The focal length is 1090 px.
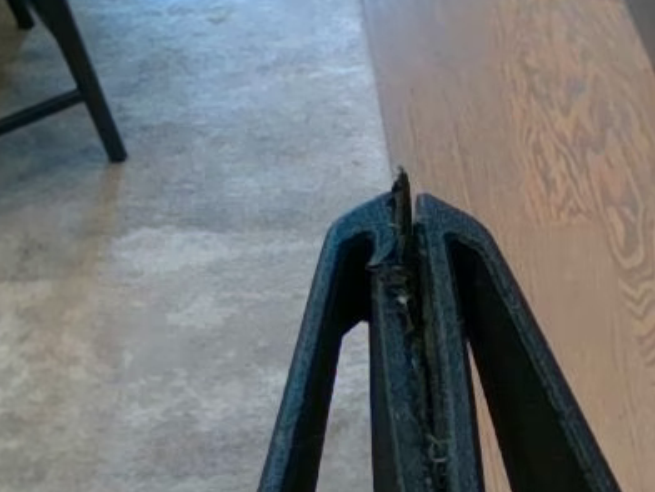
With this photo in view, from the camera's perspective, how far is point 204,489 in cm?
123.2

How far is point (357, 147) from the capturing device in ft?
5.179

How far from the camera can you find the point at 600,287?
4.597 feet

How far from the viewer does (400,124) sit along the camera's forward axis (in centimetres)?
160.6

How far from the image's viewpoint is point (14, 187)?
5.113ft

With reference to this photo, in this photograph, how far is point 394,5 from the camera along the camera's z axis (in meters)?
1.783

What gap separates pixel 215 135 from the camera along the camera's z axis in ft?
5.270

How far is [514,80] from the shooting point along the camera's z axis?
1.660m

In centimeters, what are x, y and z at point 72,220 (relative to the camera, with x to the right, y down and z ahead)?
(-35.9, -3.3, 151.0)

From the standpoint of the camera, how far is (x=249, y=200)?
151.9 cm

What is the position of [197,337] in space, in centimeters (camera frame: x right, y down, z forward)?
(-16.8, 11.9, 137.3)
